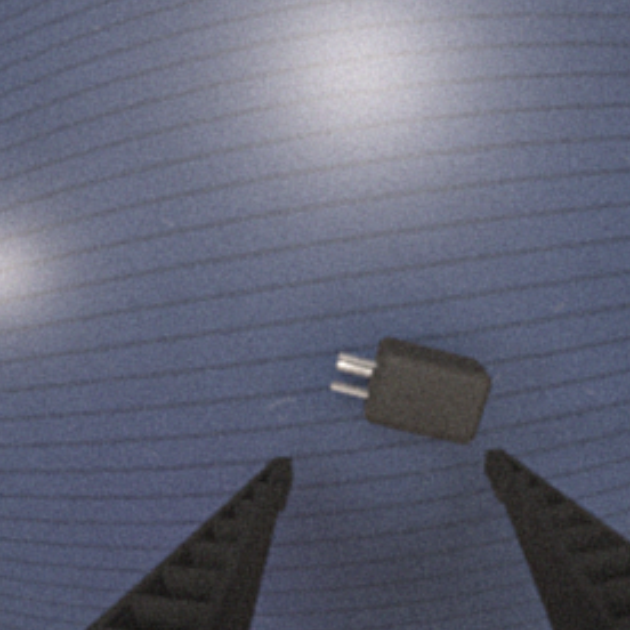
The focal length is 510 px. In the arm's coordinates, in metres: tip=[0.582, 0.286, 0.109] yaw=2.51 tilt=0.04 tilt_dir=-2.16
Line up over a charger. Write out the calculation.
Charger: pixel (421, 389)
Going straight down, the gripper lands at: (385, 421)
Offset right in the picture ≈ 0.014 m
Offset up in the picture ≈ 0.025 m
Picture right, in the arm's axes = (cos(yaw), sin(yaw)) = (cos(2.51), sin(2.51)) = (-0.807, 0.590)
Picture up, in the arm's axes = (-sin(yaw), cos(yaw)) = (-0.590, -0.807)
Move = offset right · picture right + offset up · picture up = 0.014 · (-0.807, 0.590) + 0.025 · (-0.590, -0.807) = (-0.026, -0.012) m
New position = tip + move = (0.582, 0.286) + (-0.026, -0.012) = (0.556, 0.274) m
Distance to move = √((-0.026)² + (-0.012)²) = 0.029 m
Lined up before moving (within 0.02 m)? 0.029 ≥ 0.02, so no
